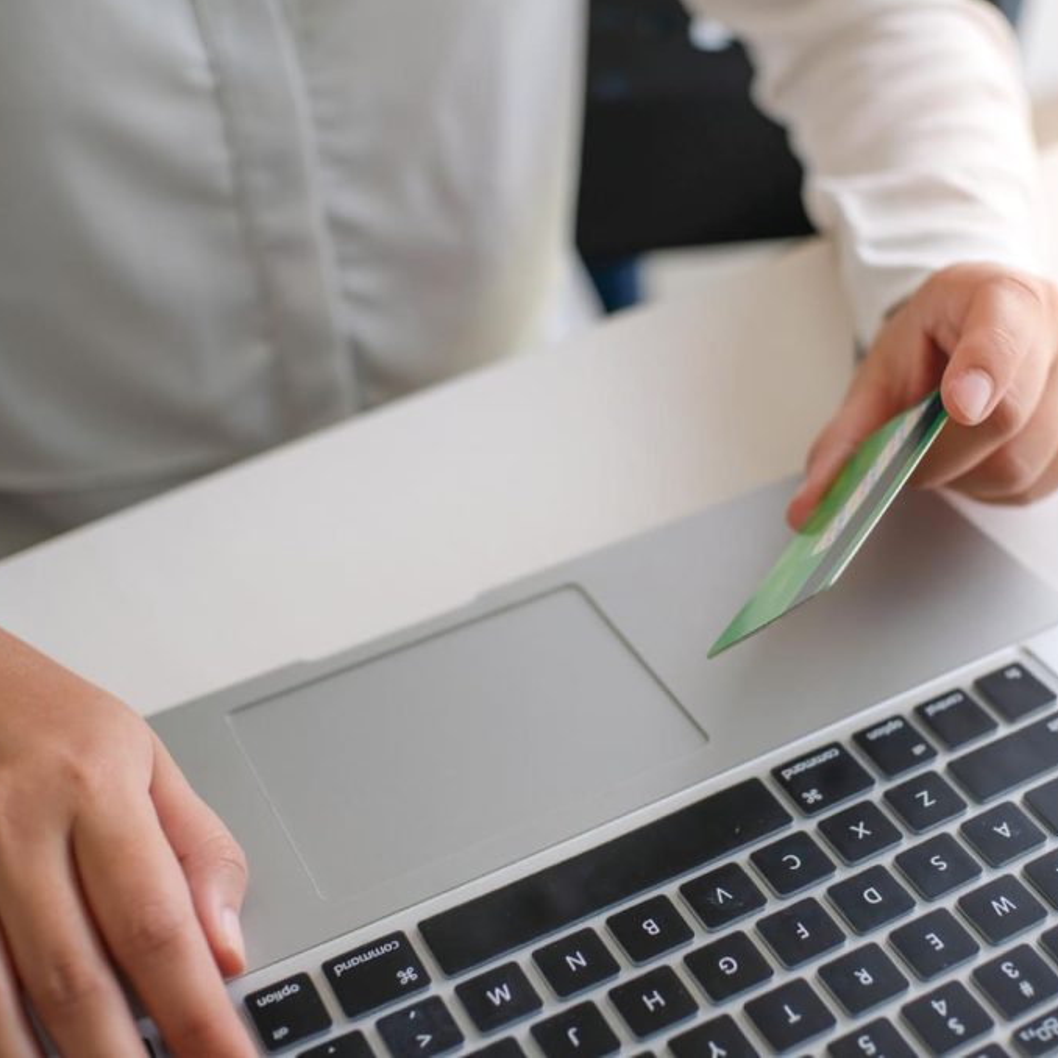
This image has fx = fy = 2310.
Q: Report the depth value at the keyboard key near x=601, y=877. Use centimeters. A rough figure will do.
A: Estimated at 53 cm.
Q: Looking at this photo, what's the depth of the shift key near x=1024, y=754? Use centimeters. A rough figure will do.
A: Around 55 cm.
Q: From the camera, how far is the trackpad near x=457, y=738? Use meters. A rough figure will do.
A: Around 0.57 m.
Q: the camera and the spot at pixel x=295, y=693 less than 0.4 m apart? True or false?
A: False
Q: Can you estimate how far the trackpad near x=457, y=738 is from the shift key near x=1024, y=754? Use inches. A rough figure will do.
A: 5 in
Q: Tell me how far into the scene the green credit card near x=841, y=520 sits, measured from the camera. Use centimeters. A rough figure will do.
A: Somewhere near 57 cm.
